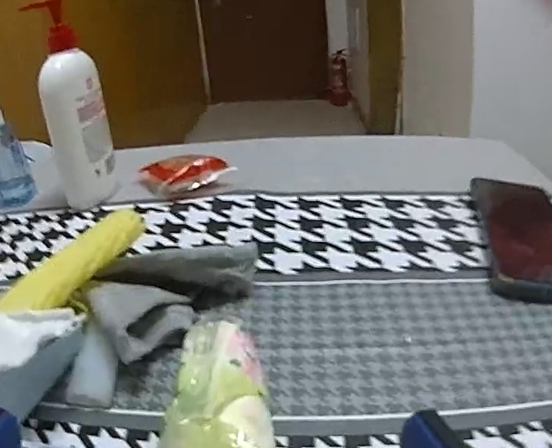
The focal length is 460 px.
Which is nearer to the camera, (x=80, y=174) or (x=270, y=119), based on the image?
(x=80, y=174)

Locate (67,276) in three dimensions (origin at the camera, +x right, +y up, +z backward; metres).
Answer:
(-0.111, -0.027, -0.226)

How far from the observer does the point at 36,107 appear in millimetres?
1358

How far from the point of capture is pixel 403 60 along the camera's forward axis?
1.935 meters

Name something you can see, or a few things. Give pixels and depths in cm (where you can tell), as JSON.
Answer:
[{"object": "crumpled grey cloth", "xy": [171, 286]}, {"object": "crinkled green wipes pack", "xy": [219, 419], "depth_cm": 14.9}]

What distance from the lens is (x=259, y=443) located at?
143 millimetres

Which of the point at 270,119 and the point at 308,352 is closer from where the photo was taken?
the point at 308,352

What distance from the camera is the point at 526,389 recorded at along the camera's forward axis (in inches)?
7.65

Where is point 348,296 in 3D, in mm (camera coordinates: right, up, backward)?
(43, -42, -268)

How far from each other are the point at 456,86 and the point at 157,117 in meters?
1.630

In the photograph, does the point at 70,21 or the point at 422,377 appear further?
the point at 70,21

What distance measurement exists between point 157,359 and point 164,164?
0.239 metres

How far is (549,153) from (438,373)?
1.344m

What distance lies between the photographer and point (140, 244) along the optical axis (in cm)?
33.4

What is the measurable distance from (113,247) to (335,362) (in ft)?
0.430

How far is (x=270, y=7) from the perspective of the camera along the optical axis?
3480 mm

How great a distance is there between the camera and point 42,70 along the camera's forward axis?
0.340 meters

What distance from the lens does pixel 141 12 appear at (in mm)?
2153
